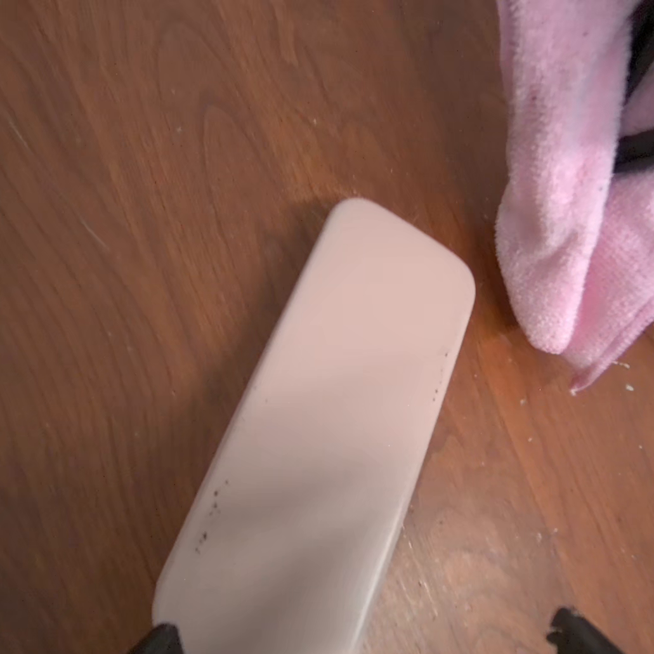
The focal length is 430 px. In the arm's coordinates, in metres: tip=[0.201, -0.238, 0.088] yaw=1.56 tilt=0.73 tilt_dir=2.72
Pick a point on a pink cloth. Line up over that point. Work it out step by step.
Pink cloth: pixel (583, 216)
Going straight down, the gripper lands at: (329, 580)
Gap right in the picture ≈ 0.080 m
Gap up in the picture ≈ 0.114 m
Picture right, in the arm's axes = (cos(yaw), sin(yaw)) = (cos(1.56), sin(1.56)) = (0.011, 1.000)
Picture up, in the arm's axes = (-sin(yaw), cos(yaw)) = (-1.000, 0.011)
Move = gap right · picture right + gap up · picture up = 0.080 · (0.011, 1.000) + 0.114 · (-1.000, 0.011) = (-0.113, 0.081) m
Goal = tip + move = (0.201, -0.238) + (-0.113, 0.081) = (0.088, -0.157) m
Length of the move = √((-0.113)² + 0.081²) = 0.139 m
Lined up before the move (within 0.02 m)? 0.139 ≥ 0.02, so no
